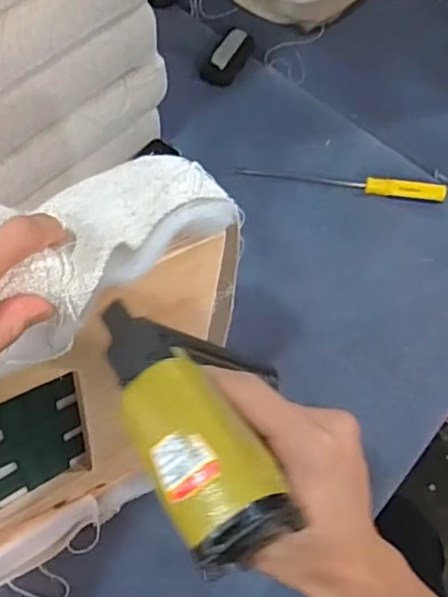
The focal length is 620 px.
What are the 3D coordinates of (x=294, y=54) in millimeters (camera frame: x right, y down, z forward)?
(116, -401, 1060)

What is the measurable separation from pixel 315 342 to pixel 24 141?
44.1cm

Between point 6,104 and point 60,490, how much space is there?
1.335ft

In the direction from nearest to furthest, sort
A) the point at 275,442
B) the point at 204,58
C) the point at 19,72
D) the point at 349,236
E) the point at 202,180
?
1. the point at 275,442
2. the point at 202,180
3. the point at 19,72
4. the point at 349,236
5. the point at 204,58

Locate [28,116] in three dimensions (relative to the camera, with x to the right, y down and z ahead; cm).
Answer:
(-21.8, -20.2, 69.9)

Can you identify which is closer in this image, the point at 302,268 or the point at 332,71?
the point at 302,268

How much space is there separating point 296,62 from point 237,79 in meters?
0.108

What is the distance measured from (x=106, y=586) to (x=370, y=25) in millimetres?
971

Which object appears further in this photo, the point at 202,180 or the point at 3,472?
the point at 3,472

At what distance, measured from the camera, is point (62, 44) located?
2.129 ft

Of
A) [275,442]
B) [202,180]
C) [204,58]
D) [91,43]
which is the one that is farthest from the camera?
[204,58]

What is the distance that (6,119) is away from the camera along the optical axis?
67.8 cm

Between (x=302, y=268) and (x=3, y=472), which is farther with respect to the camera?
(x=302, y=268)

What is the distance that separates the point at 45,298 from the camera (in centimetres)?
34.6

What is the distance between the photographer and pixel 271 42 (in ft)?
3.503

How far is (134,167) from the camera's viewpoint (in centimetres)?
42.4

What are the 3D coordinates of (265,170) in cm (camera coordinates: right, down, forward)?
(6.1, -18.8, 93.5)

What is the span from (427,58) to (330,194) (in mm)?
346

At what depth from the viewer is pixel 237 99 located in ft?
3.281

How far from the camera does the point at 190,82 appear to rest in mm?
999

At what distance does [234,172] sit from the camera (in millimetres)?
927

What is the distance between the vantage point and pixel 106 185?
409 millimetres

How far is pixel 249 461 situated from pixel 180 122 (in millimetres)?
764
